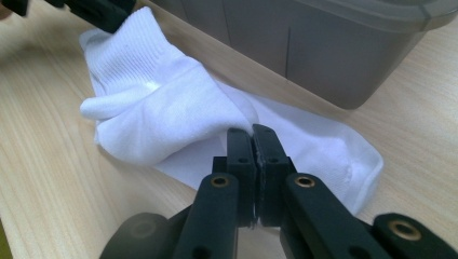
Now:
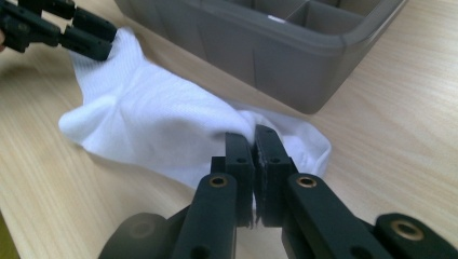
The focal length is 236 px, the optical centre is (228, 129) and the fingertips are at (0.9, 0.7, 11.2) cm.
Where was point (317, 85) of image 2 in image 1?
[368, 74]
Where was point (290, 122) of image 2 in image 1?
[317, 121]
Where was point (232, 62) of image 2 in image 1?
[260, 45]
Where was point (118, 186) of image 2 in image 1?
[125, 184]
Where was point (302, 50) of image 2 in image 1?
[361, 26]
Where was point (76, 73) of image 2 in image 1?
[84, 54]
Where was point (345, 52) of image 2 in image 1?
[425, 27]
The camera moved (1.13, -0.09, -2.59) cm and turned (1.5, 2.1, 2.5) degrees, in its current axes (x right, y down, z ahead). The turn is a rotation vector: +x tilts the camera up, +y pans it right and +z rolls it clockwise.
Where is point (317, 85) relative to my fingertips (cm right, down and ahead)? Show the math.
Match in image 1: (368, 74)
Lens distortion: small
Without the rotation = (368, 74) rotated by (-1.5, -2.1, -2.5) degrees = (353, 76)
Parallax in x = 353 - 317 = 36 px
Pixels from centre = 353 - 228 = 125 px
Depth = (focal length * move right - pixels from centre * move ahead) / parallax = (236 * 1.13 - 125 * (-2.59)) / 36 = (266.68 - (-323.75)) / 36 = 590.43 / 36 = 16.4 cm
Right of the camera = (x - centre x) * depth / focal length = (317 - 228) * 16.4 / 236 = 6.2 cm
Down from the camera = (y - centre y) * depth / focal length = (85 - 129) * 16.4 / 236 = -3.1 cm
Offset = (right, down, depth) - fingertips = (6.2, -3.1, 16.4) - (0.9, 0.7, 11.2) = (5.3, -3.8, 5.2) cm
Between the fingers? no
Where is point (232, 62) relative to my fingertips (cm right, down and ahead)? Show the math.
Match in image 1: (260, 45)
Lens distortion: small
Without the rotation = (260, 45) rotated by (-1.5, -2.1, -2.5) degrees = (247, 51)
Parallax in x = 247 - 232 = 15 px
Pixels from centre = 247 - 228 = 19 px
Depth = (focal length * move right - pixels from centre * move ahead) / parallax = (236 * 1.13 - 19 * (-2.59)) / 15 = (266.68 - (-49.21)) / 15 = 315.89 / 15 = 21.1 cm
Right of the camera = (x - centre x) * depth / focal length = (232 - 228) * 21.1 / 236 = 0.4 cm
Down from the camera = (y - centre y) * depth / focal length = (62 - 129) * 21.1 / 236 = -6.0 cm
Offset = (right, down, depth) - fingertips = (0.4, -6.0, 21.1) - (0.9, 0.7, 11.2) = (-0.5, -6.7, 9.9) cm
Between the fingers? no
